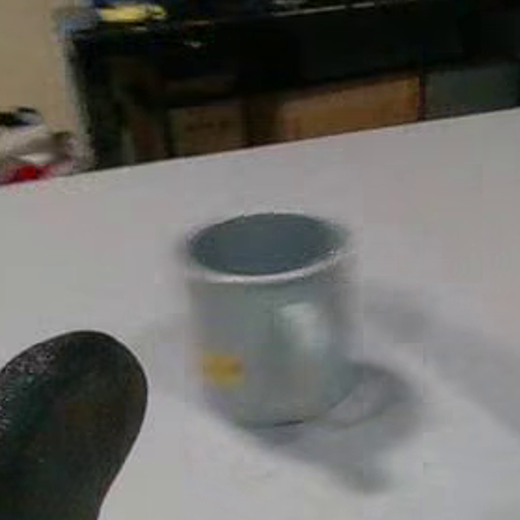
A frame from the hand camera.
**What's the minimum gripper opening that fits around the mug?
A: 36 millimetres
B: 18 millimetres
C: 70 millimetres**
C

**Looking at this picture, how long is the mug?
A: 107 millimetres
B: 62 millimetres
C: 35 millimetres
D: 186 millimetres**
A

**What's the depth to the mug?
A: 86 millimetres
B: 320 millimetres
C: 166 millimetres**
B

